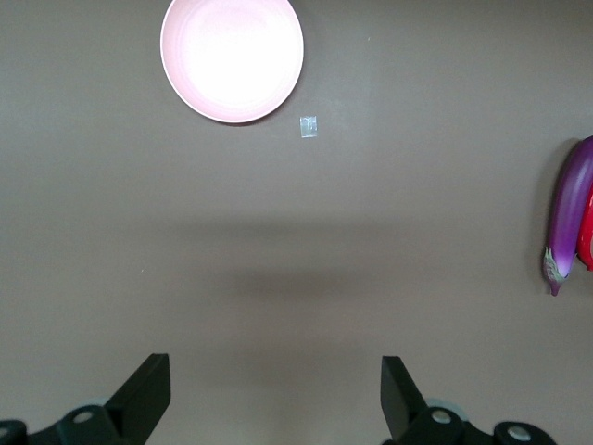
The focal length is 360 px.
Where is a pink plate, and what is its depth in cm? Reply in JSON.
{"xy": [233, 57], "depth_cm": 51.4}
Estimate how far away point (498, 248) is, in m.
0.576
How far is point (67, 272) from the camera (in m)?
0.576
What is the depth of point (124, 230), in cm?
56.5
